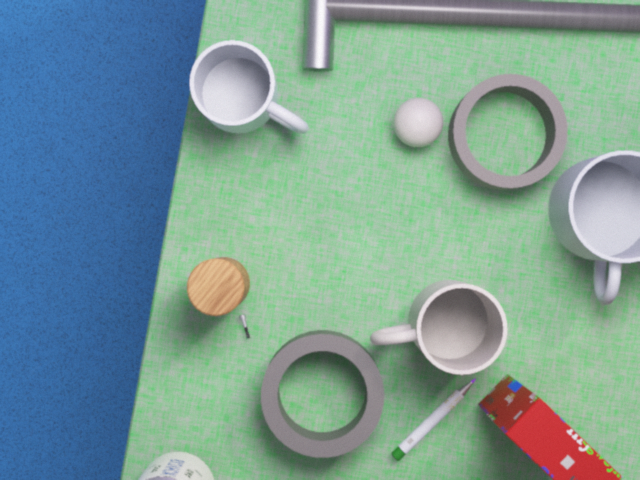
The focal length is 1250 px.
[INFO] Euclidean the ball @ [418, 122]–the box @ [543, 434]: 28.7 centimeters
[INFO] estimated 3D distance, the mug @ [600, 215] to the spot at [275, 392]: 32.4 centimeters
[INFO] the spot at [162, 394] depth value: 110.3 centimeters
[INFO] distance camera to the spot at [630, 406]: 110.3 centimeters
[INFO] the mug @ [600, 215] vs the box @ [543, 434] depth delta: 16.2 centimeters
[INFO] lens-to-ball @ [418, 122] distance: 105.9 centimeters
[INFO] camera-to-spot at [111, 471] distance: 182.4 centimeters
